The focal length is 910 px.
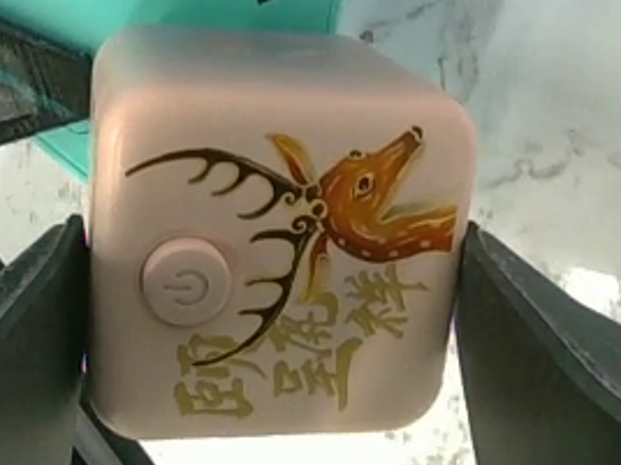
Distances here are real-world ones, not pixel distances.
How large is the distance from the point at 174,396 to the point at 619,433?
0.07 m

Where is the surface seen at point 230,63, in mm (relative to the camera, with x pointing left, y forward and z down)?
(12, 136, -26)

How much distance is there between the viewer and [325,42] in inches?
6.33

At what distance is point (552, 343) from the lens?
9.8 cm

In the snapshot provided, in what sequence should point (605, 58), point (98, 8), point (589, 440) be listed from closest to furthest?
point (589, 440), point (98, 8), point (605, 58)

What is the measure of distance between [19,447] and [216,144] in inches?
1.80

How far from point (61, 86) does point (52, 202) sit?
0.547 feet

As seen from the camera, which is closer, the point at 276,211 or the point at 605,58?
the point at 276,211

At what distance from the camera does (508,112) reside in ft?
0.70

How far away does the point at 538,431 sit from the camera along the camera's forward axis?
10.2 cm

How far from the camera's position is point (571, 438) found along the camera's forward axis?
9.1 centimetres

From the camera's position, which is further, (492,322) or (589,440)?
(492,322)

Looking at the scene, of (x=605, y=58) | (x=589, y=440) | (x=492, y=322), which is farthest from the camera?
(x=605, y=58)

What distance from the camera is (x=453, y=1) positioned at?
0.715 ft

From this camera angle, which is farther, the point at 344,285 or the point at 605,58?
the point at 605,58

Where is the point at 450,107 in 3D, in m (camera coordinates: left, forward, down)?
(-0.020, 0.132, -0.018)

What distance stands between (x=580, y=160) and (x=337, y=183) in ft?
0.30

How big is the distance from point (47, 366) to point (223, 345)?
1.07 inches

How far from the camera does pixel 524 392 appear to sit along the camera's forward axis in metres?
0.11

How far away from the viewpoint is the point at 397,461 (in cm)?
24.5

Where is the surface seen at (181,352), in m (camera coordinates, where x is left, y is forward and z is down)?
(0.019, 0.133, 0.017)

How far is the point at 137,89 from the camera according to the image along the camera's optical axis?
12.3cm

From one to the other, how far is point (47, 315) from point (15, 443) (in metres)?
0.02
